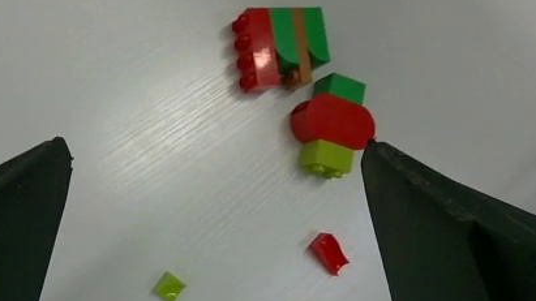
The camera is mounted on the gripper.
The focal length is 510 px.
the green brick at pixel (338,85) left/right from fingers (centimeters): right 9.1
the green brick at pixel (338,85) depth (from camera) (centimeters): 41.6
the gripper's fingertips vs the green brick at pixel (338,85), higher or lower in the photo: lower
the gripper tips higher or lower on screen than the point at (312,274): higher
